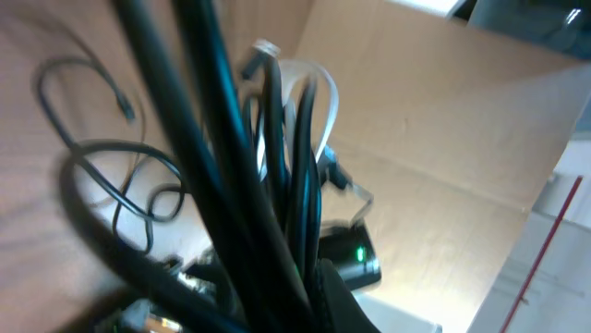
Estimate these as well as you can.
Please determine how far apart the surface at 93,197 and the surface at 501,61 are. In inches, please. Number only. 36.6
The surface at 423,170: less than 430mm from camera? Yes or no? no
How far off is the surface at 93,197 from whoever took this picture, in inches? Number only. 12.1
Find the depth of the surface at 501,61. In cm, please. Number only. 77.5
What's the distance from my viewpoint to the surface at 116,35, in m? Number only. 0.257
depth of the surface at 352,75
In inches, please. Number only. 32.8
